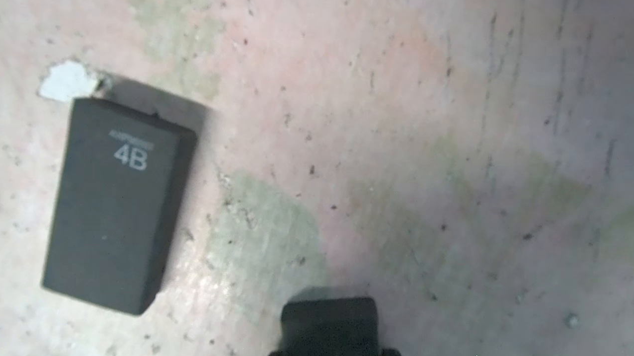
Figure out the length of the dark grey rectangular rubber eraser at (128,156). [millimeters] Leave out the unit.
46
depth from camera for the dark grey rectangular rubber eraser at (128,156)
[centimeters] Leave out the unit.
7.7
